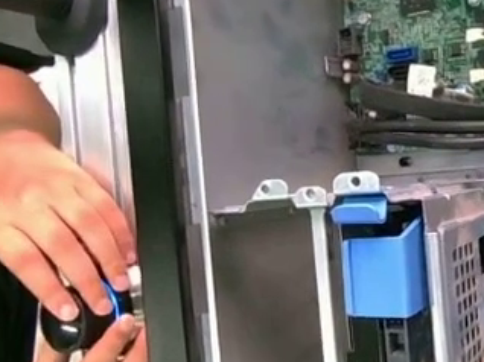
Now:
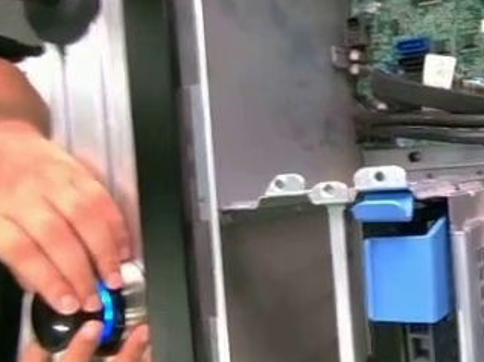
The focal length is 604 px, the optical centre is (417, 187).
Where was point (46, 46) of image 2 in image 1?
[56, 58]
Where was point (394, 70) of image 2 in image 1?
[384, 79]
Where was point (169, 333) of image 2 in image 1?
[164, 332]
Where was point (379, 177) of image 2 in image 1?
[356, 182]
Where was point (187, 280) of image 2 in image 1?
[180, 279]
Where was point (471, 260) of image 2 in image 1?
[444, 260]
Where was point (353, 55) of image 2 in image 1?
[345, 64]
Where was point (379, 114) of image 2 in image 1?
[369, 122]
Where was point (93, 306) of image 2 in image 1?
[103, 309]
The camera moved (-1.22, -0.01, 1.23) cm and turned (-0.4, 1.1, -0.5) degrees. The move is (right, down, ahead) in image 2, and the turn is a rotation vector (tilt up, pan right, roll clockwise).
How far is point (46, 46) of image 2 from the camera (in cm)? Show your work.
Same point in image 1: (56, 58)
Lens distortion: too large to triangulate
Depth ≈ 45.3 cm
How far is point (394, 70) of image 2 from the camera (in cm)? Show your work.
Same point in image 1: (384, 79)
Lens distortion: small
Without the rotation = (384, 79) rotated by (0.4, -1.1, 0.5) degrees = (373, 74)
Shift in x = 373 − 394 = -21 px
Pixels from centre = 373 − 417 = -44 px
Depth = (focal length × move right − pixels from centre × move ahead) ÷ shift = (604 × (-1.22) − (-44) × 1.23) ÷ (-21) = (-736.88 − (-54.12)) ÷ (-21) = -682.76 ÷ (-21) = 32.5 cm
